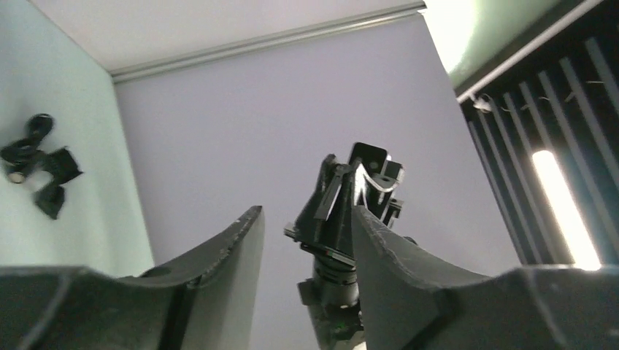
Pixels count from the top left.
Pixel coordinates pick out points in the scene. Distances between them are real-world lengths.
d(the point at 309,51, the point at 23,163) = 73 cm.
viewer distance to the point at 136,247 = 68 cm.
range to the point at 309,51 = 93 cm.
depth reading for the point at 179,27 = 75 cm.
distance between the point at 39,122 and the point at 136,247 = 32 cm.
est. distance the point at 278,211 to the point at 388,49 = 59 cm.
the point at 278,211 vs the point at 39,122 depth delta = 39 cm.
